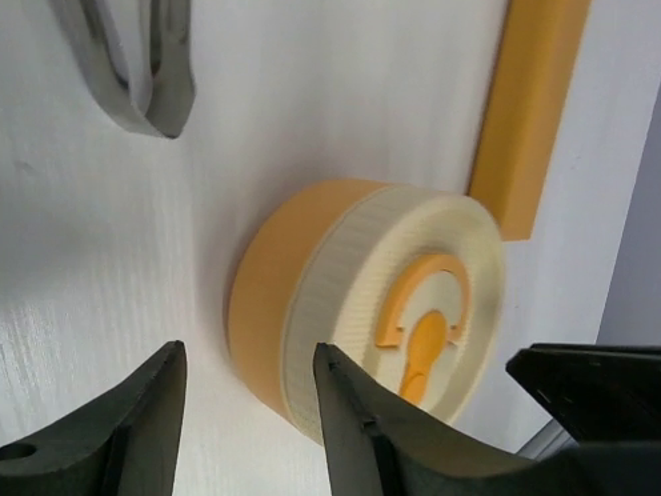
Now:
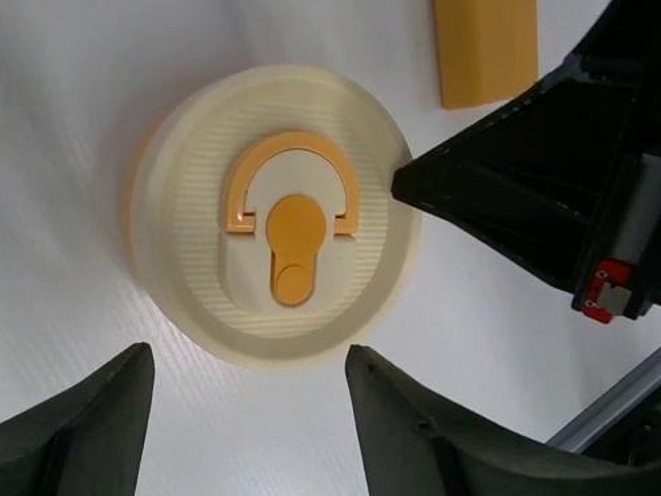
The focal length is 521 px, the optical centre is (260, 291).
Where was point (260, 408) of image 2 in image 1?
[263, 485]
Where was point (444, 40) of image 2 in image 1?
[481, 177]
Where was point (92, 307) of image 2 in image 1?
hidden
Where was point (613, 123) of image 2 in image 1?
out of view
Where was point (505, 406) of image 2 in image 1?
hidden
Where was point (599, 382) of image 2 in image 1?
hidden
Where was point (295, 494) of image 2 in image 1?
out of view
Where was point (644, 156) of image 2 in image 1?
out of view
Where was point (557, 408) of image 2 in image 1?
out of view
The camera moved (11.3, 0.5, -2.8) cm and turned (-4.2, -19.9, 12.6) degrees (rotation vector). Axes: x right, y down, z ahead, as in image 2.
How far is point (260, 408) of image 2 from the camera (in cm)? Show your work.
In image 1: (263, 485)
Lens distortion: small
Without the rotation = (263, 485) rotated by (4.2, 19.9, -12.6) degrees = (490, 430)
Disparity in x = 490 − 260 = 230 px
Pixels from centre = 490 − 260 = 230 px
Depth = (focal length × move right − pixels from centre × move ahead) ÷ disparity = (521 × 11.3 − 230 × (-2.8)) ÷ 230 = (5887.3 − (-644)) ÷ 230 = 6531.3 ÷ 230 = 28.4 cm
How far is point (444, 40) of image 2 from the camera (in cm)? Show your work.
In image 1: (481, 177)
Lens distortion: small
Without the rotation = (481, 177) rotated by (4.2, 19.9, -12.6) degrees = (704, 20)
Disparity in x = 704 − 444 = 260 px
Pixels from centre = 704 − 260 = 444 px
Depth = (focal length × move right − pixels from centre × move ahead) ÷ disparity = (521 × 11.3 − 444 × (-2.8)) ÷ 260 = (5887.3 − (-1243.2)) ÷ 260 = 7130.5 ÷ 260 = 27.4 cm
